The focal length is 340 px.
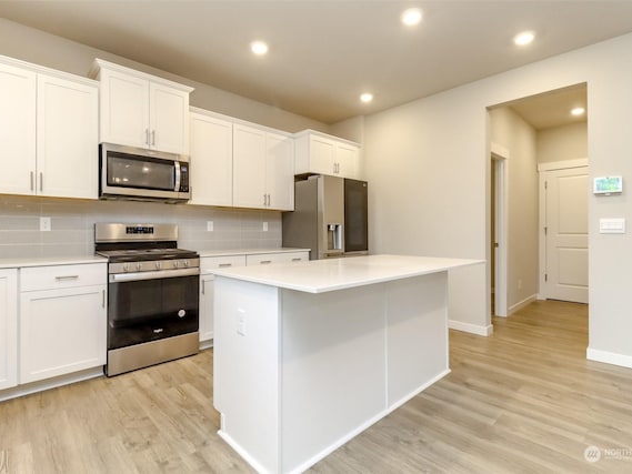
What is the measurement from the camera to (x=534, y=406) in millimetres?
2140

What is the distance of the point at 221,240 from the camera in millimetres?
3818

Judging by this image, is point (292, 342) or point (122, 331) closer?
point (292, 342)

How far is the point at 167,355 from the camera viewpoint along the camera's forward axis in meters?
2.82

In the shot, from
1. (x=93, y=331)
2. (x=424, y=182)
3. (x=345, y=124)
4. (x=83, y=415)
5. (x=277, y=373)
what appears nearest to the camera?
(x=277, y=373)

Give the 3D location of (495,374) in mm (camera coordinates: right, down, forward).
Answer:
(1374, 1053, 2634)

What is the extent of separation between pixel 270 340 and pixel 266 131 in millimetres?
2908

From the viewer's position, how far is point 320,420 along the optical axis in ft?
5.49

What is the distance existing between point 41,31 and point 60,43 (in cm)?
13

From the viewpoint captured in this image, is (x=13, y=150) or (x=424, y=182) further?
(x=424, y=182)

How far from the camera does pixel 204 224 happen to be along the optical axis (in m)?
3.66

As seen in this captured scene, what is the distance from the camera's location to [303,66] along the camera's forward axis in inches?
130

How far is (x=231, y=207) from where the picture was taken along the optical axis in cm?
359

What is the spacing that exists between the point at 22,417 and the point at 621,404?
11.9 ft

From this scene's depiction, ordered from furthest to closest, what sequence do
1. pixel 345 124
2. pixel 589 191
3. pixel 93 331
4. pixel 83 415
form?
pixel 345 124, pixel 589 191, pixel 93 331, pixel 83 415

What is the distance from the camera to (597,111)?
2933 mm

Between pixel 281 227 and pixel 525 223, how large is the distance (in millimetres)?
3634

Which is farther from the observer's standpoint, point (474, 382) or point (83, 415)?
point (474, 382)

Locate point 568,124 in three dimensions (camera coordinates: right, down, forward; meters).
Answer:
(3.83, -1.71, 5.26)

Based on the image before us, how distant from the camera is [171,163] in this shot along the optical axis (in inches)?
117

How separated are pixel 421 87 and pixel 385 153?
92 centimetres

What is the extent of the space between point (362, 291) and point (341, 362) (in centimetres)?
39

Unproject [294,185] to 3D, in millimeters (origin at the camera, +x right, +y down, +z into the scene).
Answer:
(-260, -623, 4172)
